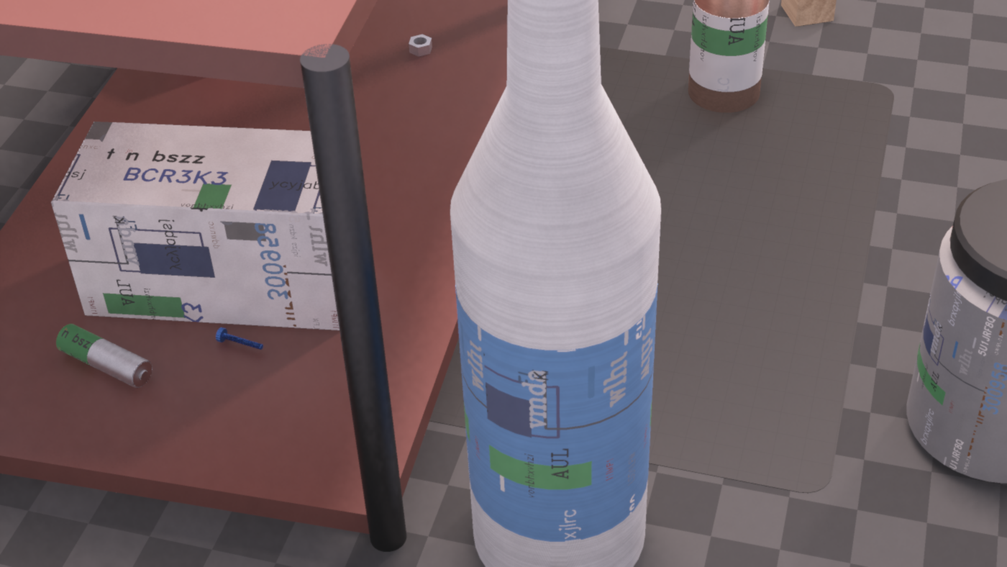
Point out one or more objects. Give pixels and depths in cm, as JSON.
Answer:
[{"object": "nut", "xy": [420, 45], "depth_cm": 92.5}, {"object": "box", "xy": [197, 226], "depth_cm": 71.5}]

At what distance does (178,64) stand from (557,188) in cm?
13.7

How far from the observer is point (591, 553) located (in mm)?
627

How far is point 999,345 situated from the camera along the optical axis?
24.64 inches

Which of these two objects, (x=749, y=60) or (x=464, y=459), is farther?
(x=749, y=60)

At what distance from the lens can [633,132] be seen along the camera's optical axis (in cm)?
88.7

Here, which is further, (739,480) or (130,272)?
(130,272)

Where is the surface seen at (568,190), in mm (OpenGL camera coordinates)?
(22, 31, -510)

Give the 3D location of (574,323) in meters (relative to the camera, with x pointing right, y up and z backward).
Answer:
(0.025, -0.014, -0.536)

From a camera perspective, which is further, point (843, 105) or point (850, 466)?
point (843, 105)

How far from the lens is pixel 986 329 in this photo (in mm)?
625

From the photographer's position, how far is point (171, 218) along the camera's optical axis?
714 mm

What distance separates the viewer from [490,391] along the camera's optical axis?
573mm

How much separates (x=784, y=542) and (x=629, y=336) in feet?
0.54

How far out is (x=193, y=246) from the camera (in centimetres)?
72.4

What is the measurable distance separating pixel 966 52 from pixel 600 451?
476 millimetres

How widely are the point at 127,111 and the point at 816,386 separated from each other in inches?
17.10

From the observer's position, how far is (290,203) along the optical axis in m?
0.71
